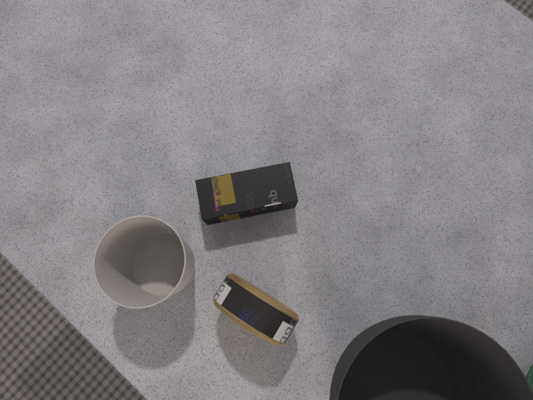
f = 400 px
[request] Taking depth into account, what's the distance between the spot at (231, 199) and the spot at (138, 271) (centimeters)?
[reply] 14 centimetres
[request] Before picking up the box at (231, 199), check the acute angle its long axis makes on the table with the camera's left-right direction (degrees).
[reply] 11 deg
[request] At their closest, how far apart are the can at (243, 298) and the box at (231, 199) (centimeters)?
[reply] 6 centimetres
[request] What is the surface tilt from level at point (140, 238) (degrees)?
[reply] 85 deg
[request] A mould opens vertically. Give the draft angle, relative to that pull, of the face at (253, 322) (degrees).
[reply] 84 deg
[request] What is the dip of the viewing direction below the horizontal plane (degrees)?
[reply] 79 deg
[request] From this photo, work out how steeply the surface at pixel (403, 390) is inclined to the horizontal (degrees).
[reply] 0 deg
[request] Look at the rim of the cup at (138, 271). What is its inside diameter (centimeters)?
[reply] 8 centimetres
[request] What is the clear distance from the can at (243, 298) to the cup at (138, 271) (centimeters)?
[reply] 3 centimetres
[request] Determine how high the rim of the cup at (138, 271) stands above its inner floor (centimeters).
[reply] 9 centimetres
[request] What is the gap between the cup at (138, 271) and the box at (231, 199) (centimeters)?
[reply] 3 centimetres
